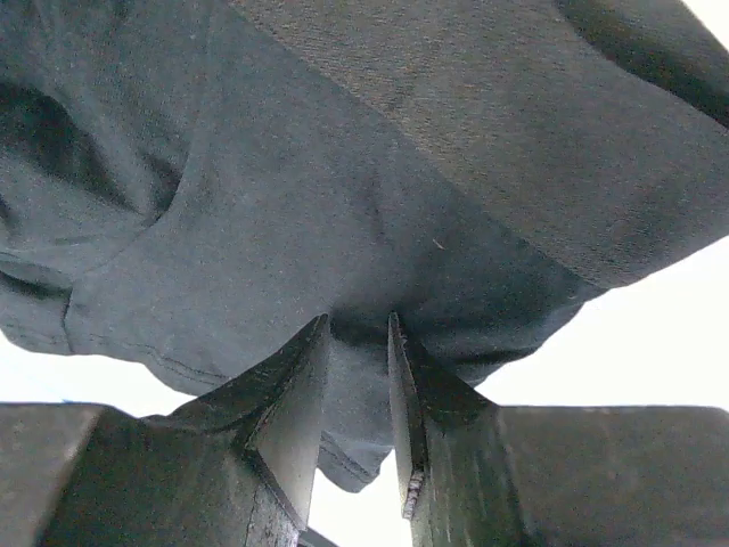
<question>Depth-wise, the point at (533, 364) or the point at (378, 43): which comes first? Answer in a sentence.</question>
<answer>Looking at the point at (533, 364) and the point at (378, 43), what sits nearer the lens is the point at (378, 43).</answer>
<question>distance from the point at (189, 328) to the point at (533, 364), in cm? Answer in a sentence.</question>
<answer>The real-world distance between the point at (189, 328) and the point at (533, 364) is approximately 14.4 cm.</answer>
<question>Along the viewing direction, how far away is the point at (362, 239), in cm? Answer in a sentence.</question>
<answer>Measured from the camera, the point at (362, 239) is 13.0 cm away.</answer>
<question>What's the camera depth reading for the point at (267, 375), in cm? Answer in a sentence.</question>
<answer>In camera coordinates, the point at (267, 375) has a depth of 9.4 cm.</answer>
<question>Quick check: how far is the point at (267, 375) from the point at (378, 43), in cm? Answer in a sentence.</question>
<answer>The real-world distance between the point at (267, 375) and the point at (378, 43) is approximately 7.5 cm.</answer>
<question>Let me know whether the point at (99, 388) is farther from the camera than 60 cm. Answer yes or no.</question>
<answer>No.</answer>
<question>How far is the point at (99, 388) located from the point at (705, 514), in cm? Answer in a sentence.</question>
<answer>As the crow flies, the point at (99, 388) to the point at (705, 514) is 33.5 cm.</answer>
